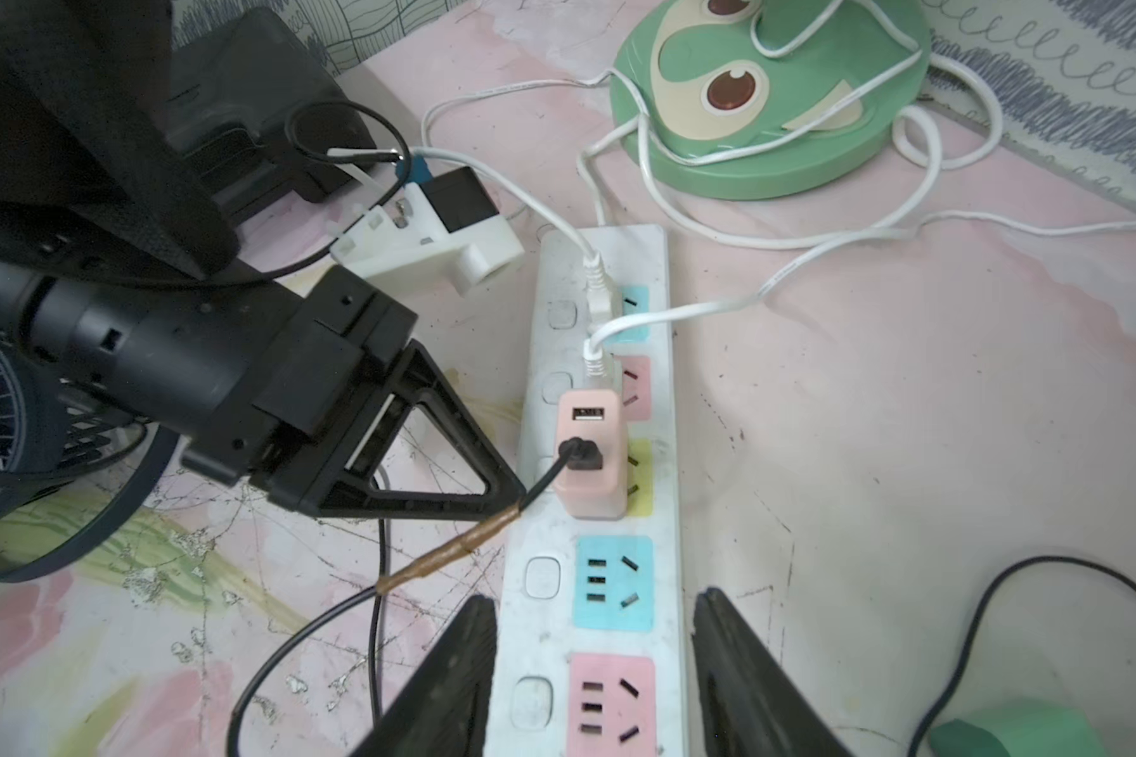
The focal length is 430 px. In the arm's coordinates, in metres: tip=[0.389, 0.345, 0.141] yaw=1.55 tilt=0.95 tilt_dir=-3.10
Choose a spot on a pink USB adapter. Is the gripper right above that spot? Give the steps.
Pink USB adapter: pixel (596, 494)
Where the gripper would land: (613, 616)
Gap right in the picture ≈ -0.004 m
Gap up in the picture ≈ 0.037 m
Picture right, in the arm's axes = (cos(yaw), sin(yaw)) = (cos(1.55), sin(1.55)) = (0.021, 1.000)
Picture up, in the arm's axes = (-sin(yaw), cos(yaw)) = (-1.000, 0.021)
Move = gap right × picture right + gap up × picture up = -0.004 × (0.021, 1.000) + 0.037 × (-1.000, 0.021) = (-0.037, -0.003) m
New position = tip + move = (0.389, 0.345) + (-0.037, -0.003) = (0.352, 0.342) m
Distance to move = √((-0.037)² + (-0.003)²) = 0.037 m
Lined up (within 0.02 m)? 0.037 ≥ 0.02, so no
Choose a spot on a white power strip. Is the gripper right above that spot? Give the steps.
White power strip: pixel (539, 612)
Where the gripper would land: (613, 616)
Gap right in the picture ≈ -0.032 m
Gap up in the picture ≈ 0.000 m
Picture right, in the arm's axes = (cos(yaw), sin(yaw)) = (cos(1.55), sin(1.55)) = (0.021, 1.000)
Picture up, in the arm's axes = (-sin(yaw), cos(yaw)) = (-1.000, 0.021)
Move = gap right × picture right + gap up × picture up = -0.032 × (0.021, 1.000) + 0.000 × (-1.000, 0.021) = (-0.001, -0.032) m
New position = tip + move = (0.389, 0.345) + (-0.001, -0.032) = (0.388, 0.313) m
Distance to move = √((-0.001)² + (-0.032)²) = 0.032 m
Lined up (within 0.02 m)? 0.032 ≥ 0.02, so no
